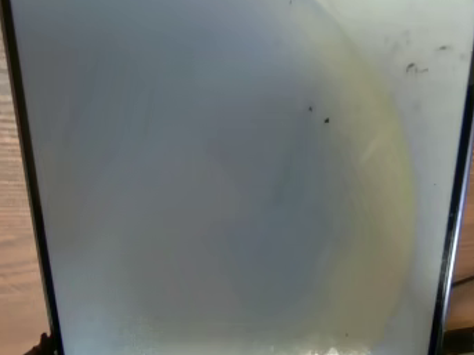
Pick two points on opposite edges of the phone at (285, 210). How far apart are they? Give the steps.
True size ≈ 7.4 cm
Edges: (32, 210), (460, 210)
Size in pixels = 460 - 32 = 428 px
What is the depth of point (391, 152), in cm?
7.3
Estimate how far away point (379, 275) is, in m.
0.081
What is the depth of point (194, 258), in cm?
7.9
